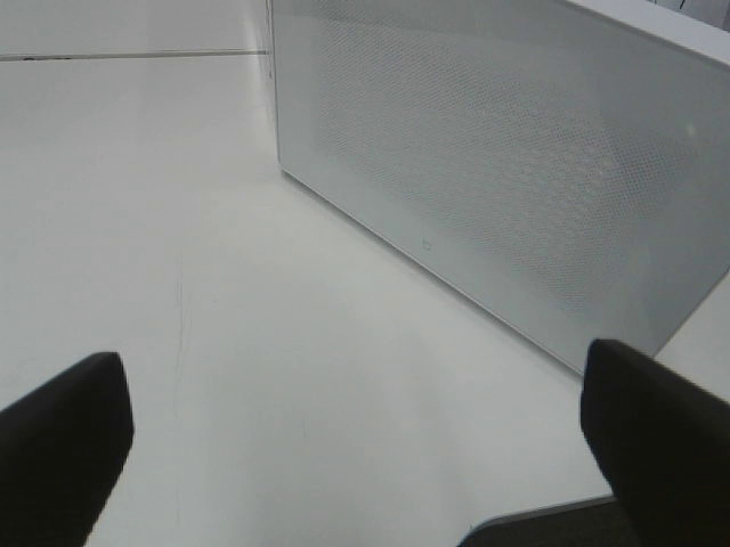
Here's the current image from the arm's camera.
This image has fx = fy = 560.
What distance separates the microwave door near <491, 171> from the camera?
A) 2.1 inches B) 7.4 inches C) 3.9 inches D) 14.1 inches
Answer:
D) 14.1 inches
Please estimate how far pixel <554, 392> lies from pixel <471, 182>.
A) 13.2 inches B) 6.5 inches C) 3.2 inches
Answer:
B) 6.5 inches
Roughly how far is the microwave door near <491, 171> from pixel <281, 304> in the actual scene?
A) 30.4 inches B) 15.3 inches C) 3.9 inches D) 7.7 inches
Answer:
D) 7.7 inches
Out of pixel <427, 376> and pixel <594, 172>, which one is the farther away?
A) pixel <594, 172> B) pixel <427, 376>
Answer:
B) pixel <427, 376>
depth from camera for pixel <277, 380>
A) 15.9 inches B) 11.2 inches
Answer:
A) 15.9 inches
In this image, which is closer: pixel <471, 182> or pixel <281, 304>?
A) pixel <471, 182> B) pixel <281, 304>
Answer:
A) pixel <471, 182>
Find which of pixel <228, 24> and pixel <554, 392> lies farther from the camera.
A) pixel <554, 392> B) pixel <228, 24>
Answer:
B) pixel <228, 24>
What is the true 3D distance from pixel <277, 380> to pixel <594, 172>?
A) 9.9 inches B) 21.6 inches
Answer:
A) 9.9 inches
